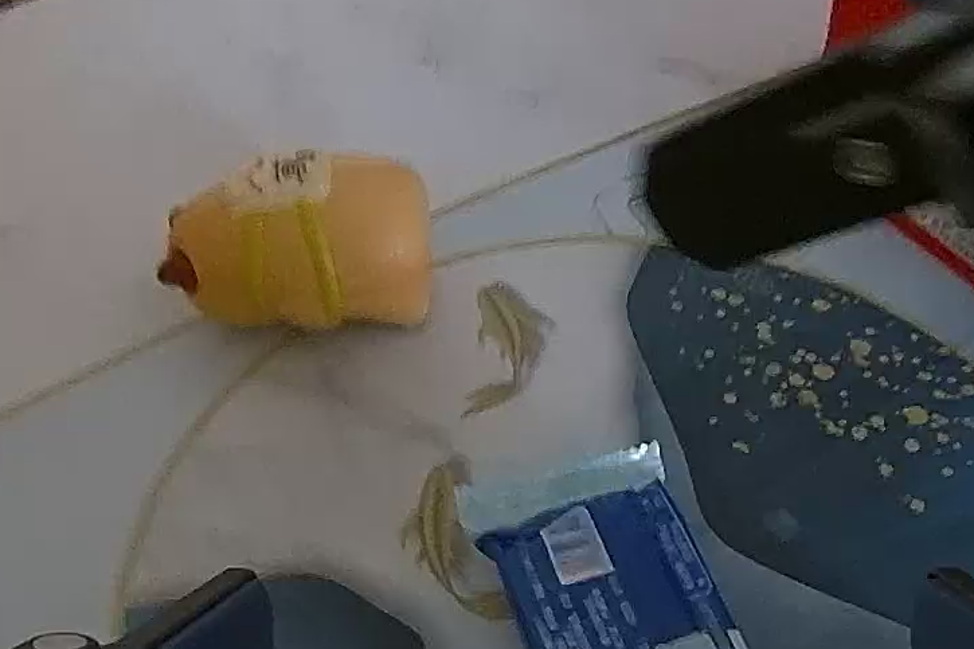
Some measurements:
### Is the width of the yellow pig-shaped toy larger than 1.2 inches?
yes

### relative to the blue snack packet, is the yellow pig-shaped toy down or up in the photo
up

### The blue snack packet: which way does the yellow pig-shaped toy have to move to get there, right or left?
right

